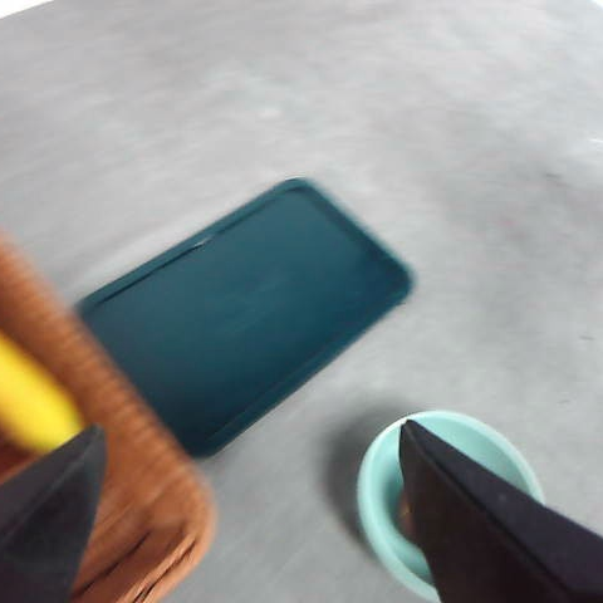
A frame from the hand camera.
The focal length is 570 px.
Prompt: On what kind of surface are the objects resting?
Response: The objects are resting on a smooth, mottled grey surface.

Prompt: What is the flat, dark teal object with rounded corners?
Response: It appears to be a rectangular tray.

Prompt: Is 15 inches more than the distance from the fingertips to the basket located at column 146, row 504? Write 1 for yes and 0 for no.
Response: 1

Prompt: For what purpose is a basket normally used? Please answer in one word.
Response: Storage

